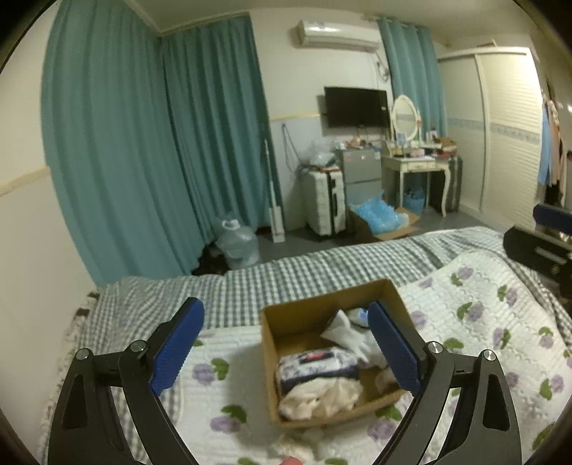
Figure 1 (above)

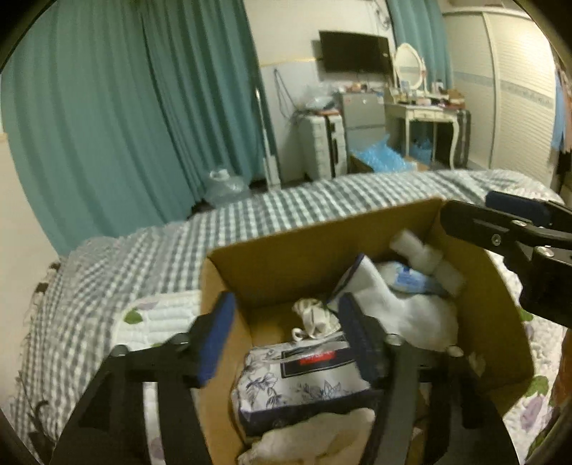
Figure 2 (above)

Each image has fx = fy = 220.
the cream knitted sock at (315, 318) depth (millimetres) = 177
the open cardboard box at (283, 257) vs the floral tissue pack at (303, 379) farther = open cardboard box
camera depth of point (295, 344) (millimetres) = 156
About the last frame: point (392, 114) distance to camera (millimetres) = 1589
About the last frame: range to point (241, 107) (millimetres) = 1665
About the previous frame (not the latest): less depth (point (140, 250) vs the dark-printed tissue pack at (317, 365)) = dark-printed tissue pack at (317, 365)
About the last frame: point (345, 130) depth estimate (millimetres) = 1497
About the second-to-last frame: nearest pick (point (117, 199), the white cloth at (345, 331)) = white cloth at (345, 331)
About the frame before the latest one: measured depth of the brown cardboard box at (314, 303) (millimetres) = 336
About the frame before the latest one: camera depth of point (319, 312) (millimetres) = 350
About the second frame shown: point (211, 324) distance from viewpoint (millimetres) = 85
